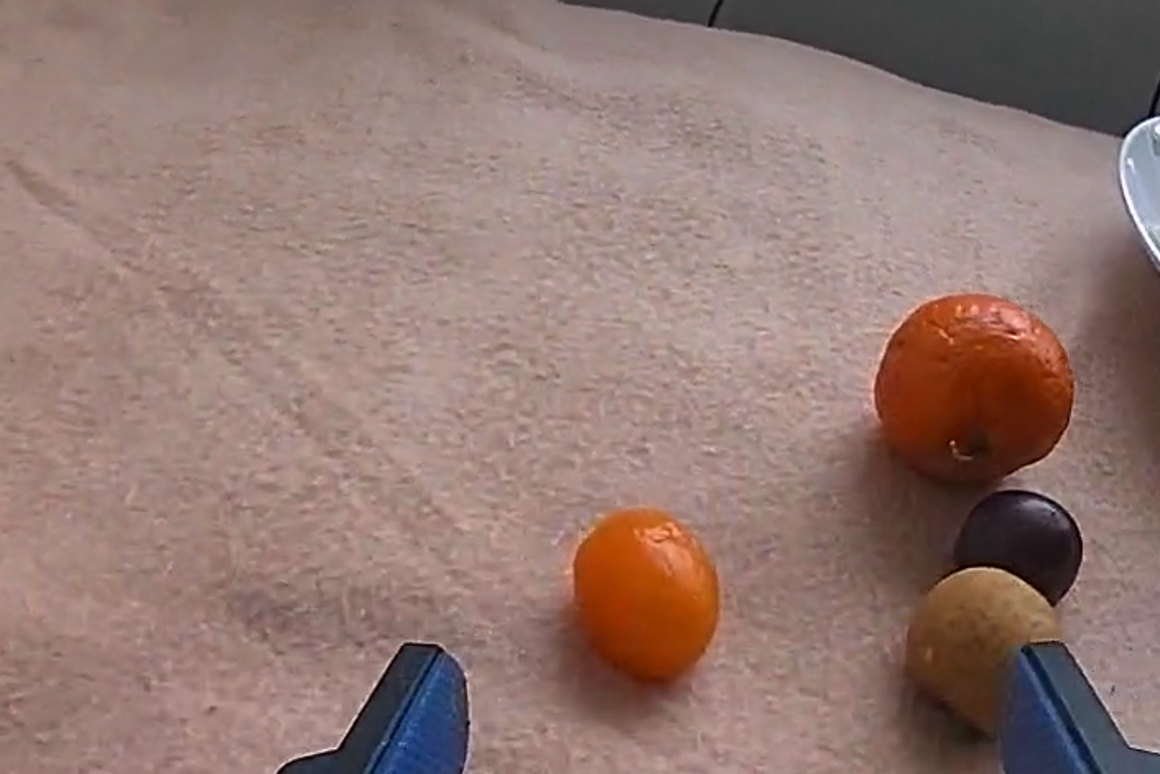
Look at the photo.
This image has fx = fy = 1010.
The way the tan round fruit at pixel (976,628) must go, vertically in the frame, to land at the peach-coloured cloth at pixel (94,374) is up.
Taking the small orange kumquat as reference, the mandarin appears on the right side in the photo.
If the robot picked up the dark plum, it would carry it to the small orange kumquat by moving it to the left in the frame.
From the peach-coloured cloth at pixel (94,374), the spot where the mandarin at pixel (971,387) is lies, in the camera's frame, 174 mm to the right, 3 mm down and 17 mm forward.
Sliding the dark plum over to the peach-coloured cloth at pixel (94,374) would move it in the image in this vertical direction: up.
